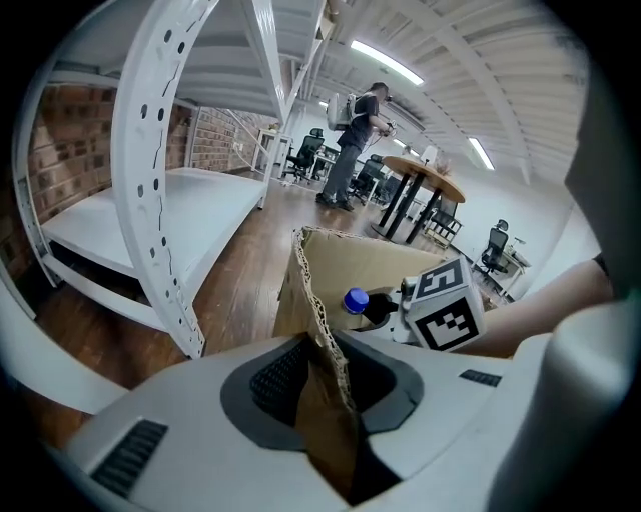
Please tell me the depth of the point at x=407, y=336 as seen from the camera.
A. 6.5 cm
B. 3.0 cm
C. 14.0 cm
C. 14.0 cm
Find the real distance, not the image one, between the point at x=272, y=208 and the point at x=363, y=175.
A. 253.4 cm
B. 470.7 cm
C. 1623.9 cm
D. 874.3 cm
A. 253.4 cm
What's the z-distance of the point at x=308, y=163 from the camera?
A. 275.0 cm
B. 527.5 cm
A. 275.0 cm
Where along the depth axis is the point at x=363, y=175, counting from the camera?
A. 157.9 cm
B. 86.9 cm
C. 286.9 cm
C. 286.9 cm
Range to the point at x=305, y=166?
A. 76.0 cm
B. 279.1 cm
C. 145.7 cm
B. 279.1 cm
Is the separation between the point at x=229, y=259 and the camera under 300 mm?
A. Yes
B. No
B. No
